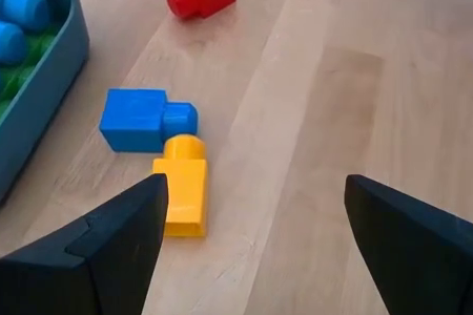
Q: Is the blue block near <143, 120> narrow enough for a 22 millimeters grip?
A: No
Q: If the blue block near <143, 120> had to go to where the yellow block near <183, 164> is, what would the move be in the camera's left/right, up/down and forward/back directions? Roughly is fine.
A: 27 millimeters to the right, 26 millimeters down and 17 millimeters back
